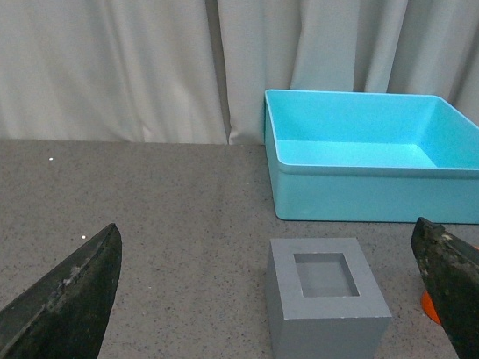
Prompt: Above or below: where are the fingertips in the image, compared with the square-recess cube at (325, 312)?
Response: The fingertips appear above the square-recess cube at (325, 312) in the image.

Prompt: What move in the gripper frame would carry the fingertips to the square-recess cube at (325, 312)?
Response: Go 6.8cm to the right, 17.6cm down and 10.7cm forward.

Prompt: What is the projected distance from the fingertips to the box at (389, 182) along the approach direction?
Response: The box at (389, 182): 29.1cm.

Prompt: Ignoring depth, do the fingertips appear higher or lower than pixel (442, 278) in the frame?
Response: In the frame, the fingertips appear higher than pixel (442, 278).

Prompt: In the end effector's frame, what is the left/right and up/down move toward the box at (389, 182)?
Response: To center the box at (389, 182) on the tool axis, the gripper moves 19.1cm to the right and 16.7cm down.

